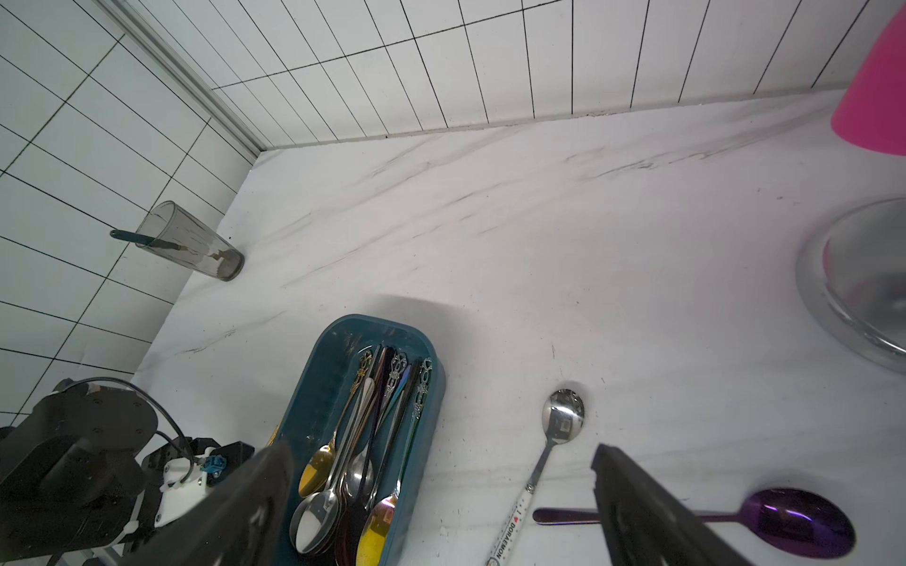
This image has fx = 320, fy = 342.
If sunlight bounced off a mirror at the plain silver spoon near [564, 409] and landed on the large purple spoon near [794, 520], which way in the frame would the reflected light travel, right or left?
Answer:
Right
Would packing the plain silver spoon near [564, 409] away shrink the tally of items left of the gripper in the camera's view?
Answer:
No
